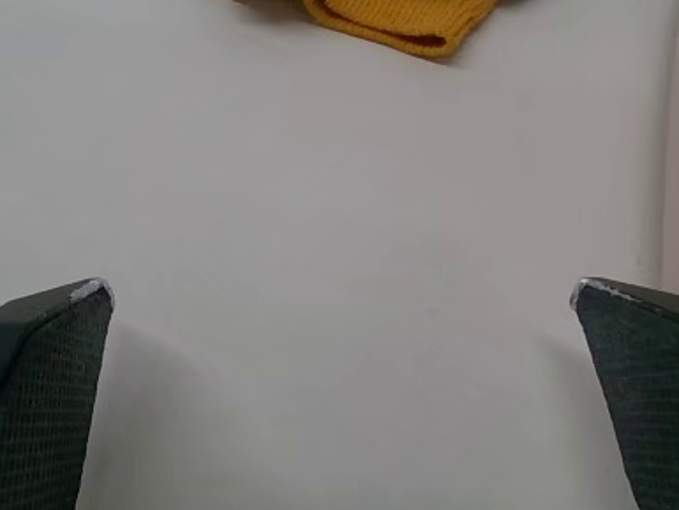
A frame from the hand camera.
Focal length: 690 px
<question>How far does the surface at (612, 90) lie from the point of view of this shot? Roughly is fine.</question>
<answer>0.18 metres</answer>
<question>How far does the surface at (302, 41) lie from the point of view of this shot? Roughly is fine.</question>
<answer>0.17 metres</answer>
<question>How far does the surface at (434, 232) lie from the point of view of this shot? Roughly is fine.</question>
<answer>0.14 metres</answer>
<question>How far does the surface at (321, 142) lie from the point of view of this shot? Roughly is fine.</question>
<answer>0.15 metres</answer>
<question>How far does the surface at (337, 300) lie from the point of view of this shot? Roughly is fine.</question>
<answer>0.12 metres</answer>
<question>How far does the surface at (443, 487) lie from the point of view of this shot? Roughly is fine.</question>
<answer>0.11 metres</answer>
